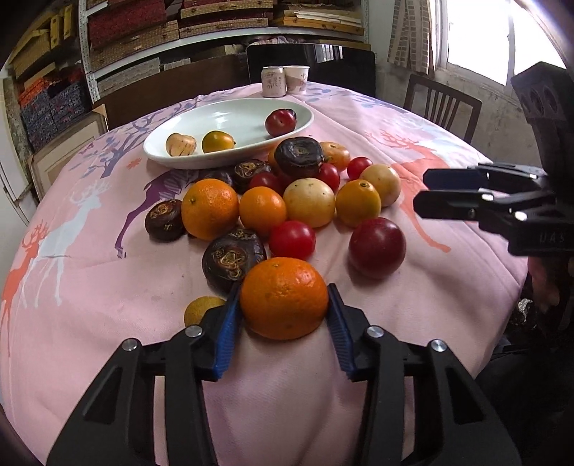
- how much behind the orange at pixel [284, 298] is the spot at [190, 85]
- 86.2 cm
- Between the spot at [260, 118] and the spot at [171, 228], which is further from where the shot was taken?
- the spot at [260, 118]
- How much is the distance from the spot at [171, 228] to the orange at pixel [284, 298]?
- 12.1 cm
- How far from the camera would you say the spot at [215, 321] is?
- 8.3 cm
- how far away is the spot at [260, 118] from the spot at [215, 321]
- 36.2 cm
